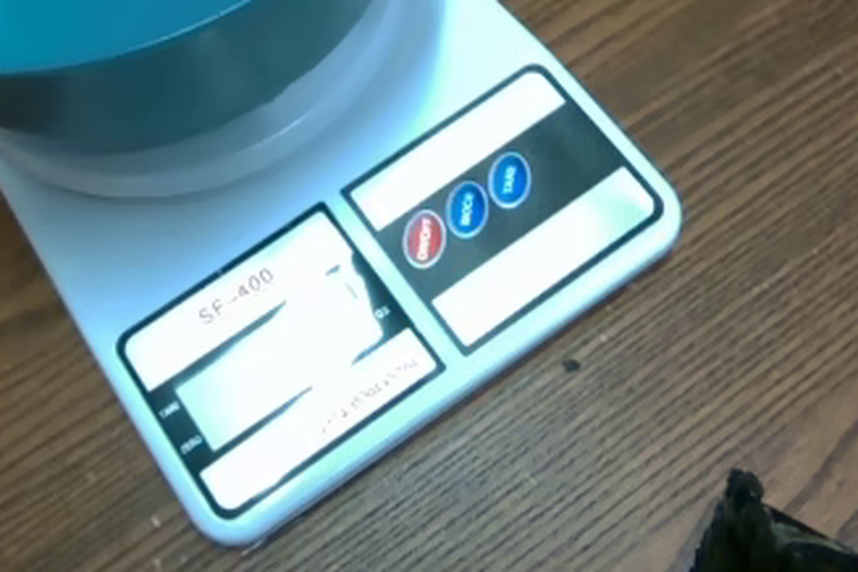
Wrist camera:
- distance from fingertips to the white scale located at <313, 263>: 13.6 centimeters
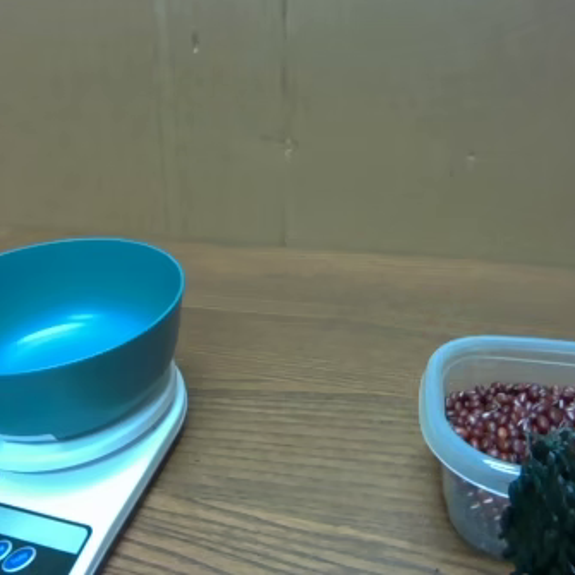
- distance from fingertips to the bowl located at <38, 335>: 34.9 centimeters
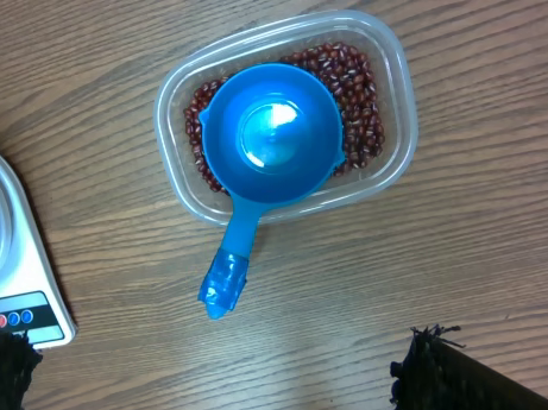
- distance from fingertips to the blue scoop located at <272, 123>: 19.5 centimeters
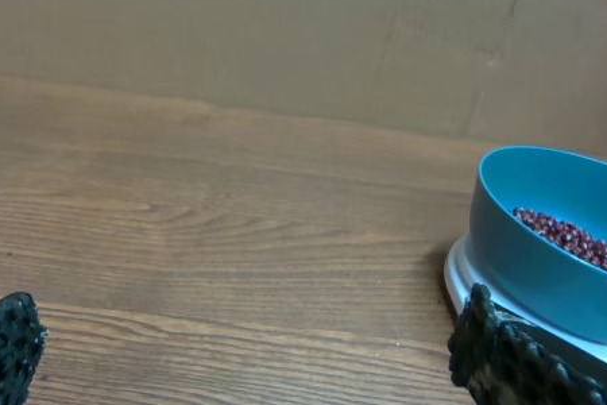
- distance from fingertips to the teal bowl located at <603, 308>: 25.5 centimeters
